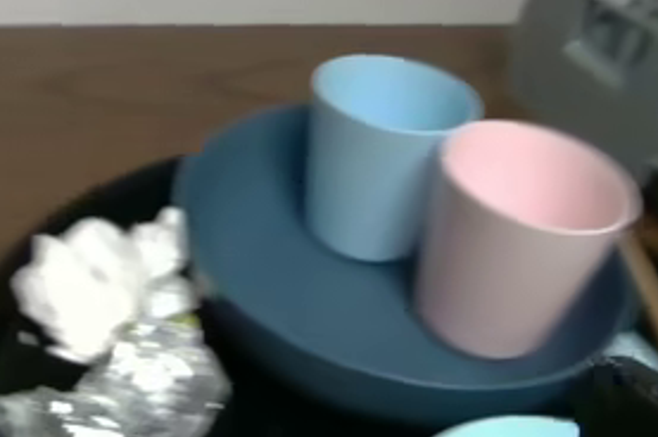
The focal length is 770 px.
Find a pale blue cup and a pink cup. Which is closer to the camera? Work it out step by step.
Pale blue cup: at (390, 103), depth ≈ 38.6 cm
Pink cup: at (511, 257), depth ≈ 28.9 cm
Depths: 28.9 < 38.6
Answer: pink cup
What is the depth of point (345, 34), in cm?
65.5
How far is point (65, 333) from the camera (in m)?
0.30
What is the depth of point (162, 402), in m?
0.28
